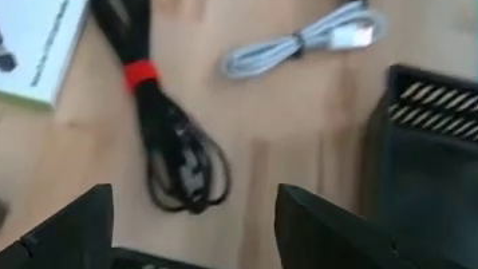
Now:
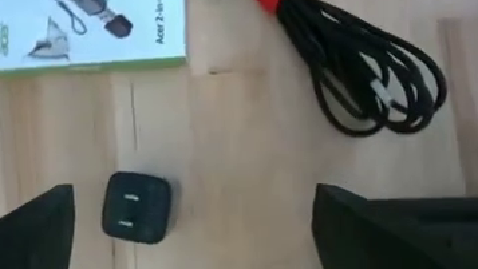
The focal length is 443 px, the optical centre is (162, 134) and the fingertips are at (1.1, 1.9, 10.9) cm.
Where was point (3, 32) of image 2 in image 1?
out of view
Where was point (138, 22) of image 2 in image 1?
[22, 63]
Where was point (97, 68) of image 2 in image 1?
out of view
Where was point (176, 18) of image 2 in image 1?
[53, 71]
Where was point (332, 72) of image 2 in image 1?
[160, 153]
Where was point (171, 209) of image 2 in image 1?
out of view
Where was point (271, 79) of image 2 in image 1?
[115, 145]
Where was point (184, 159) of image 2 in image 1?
[20, 189]
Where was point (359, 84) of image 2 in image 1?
[173, 168]
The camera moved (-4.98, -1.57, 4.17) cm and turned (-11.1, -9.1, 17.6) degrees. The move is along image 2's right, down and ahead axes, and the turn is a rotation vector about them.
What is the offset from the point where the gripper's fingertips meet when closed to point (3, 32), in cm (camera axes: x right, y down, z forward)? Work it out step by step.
In image 1: out of view, so can't triangulate
Depth ~ 25.4 cm
Right of the camera = (x - centre x) * depth / focal length = (3 - 162) * 25.4 / 443 = -9.1 cm
Down from the camera = (y - centre y) * depth / focal length = (32 - 134) * 25.4 / 443 = -5.8 cm
From the fingertips = (right, down, depth) - fingertips = (-9.1, -5.8, 25.4) - (1.1, 1.9, 10.9) = (-10.2, -7.7, 14.5) cm
Would closing now pinch that exact spot? no
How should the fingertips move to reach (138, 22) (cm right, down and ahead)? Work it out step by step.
In image 1: (22, 63)
Lens distortion: small
Corrected for the turn = (22, 63) rotated by (11.1, 9.1, -17.6) degrees = (64, 13)
Shift in x = 64 - 138 = -74 px
Pixels from centre = 64 - 162 = -98 px
Depth = (focal length * move right - pixels from centre * move ahead) / shift = (443 * (-4.98) - (-98) * 4.17) / (-74) = (-2206.14 - (-408.66)) / (-74) = -1797.48 / (-74) = 24.3 cm
Right of the camera = (x - centre x) * depth / focal length = (138 - 162) * 24.3 / 443 = -1.3 cm
Down from the camera = (y - centre y) * depth / focal length = (22 - 134) * 24.3 / 443 = -6.1 cm
From the fingertips = (right, down, depth) - fingertips = (-1.3, -6.1, 24.3) - (1.1, 1.9, 10.9) = (-2.4, -8.0, 13.4) cm
Would closing now pinch that exact spot? no
